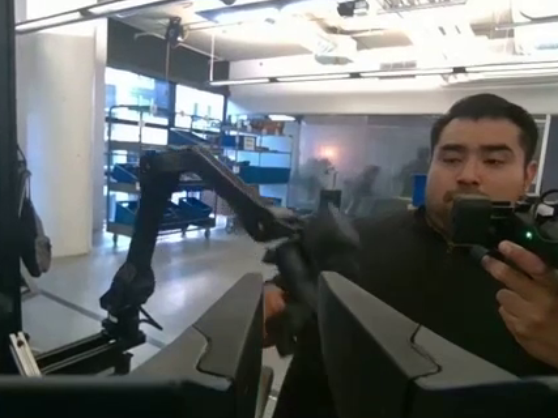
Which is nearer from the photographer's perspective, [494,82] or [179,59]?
[494,82]

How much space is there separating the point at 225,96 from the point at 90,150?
2.01 metres

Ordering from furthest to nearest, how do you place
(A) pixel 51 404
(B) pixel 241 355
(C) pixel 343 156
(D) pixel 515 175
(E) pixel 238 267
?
(C) pixel 343 156, (E) pixel 238 267, (D) pixel 515 175, (B) pixel 241 355, (A) pixel 51 404

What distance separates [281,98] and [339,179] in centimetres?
130.7

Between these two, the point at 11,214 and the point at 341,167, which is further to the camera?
the point at 341,167

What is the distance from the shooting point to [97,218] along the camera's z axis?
15.878 ft

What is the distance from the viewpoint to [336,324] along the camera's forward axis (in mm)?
88

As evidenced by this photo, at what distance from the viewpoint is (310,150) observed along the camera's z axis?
5.51 meters

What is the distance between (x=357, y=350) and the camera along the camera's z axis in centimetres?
7.7

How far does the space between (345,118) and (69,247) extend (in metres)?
3.58

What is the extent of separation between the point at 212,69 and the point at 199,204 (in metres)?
1.82

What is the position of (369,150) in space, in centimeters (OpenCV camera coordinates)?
(110.3, -71.6, 530.2)

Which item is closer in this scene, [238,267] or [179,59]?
[238,267]

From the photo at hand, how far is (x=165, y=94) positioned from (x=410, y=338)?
5.65 m

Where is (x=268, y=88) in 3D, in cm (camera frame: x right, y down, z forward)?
(-14.6, -159.3, 561.6)

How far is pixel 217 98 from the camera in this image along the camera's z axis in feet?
18.73

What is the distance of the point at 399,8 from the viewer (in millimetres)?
3657

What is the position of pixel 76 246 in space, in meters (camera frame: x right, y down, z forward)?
(-2.204, 0.404, 4.478)

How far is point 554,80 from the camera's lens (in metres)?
4.62

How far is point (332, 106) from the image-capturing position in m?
5.41

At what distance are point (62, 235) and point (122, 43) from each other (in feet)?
7.81

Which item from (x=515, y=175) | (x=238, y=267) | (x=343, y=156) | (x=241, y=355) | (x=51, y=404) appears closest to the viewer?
(x=51, y=404)

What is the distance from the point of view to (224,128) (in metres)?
5.71
